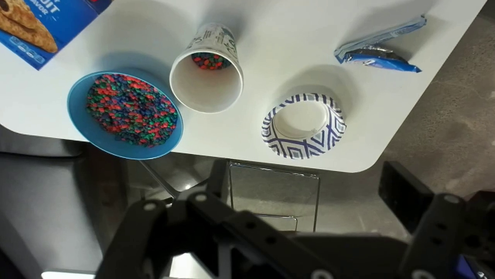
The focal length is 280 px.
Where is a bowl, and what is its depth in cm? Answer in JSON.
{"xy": [99, 138], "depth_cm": 49.0}
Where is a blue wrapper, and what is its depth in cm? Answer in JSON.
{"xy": [381, 61], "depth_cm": 41.0}
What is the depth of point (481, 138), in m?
1.612
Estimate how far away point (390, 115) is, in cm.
53.3
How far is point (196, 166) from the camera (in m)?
1.785
